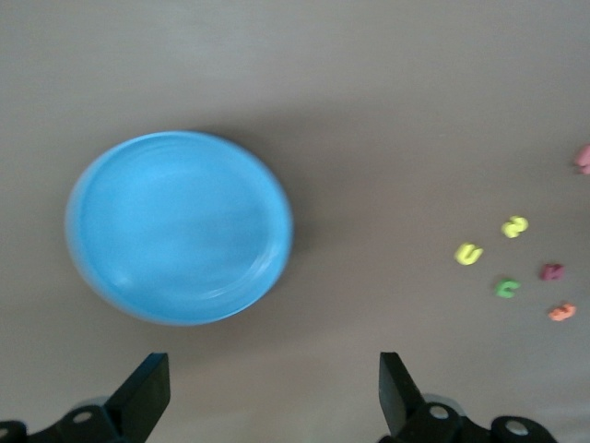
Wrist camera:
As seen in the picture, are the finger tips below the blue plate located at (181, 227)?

Yes.

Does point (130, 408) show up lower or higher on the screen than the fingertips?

Point (130, 408) is lower in the image.

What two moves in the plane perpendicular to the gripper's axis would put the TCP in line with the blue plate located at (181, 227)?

Move the gripper 10.5 cm left and 4.4 cm up.

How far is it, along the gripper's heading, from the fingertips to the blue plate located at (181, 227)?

19.2 cm along the approach axis.

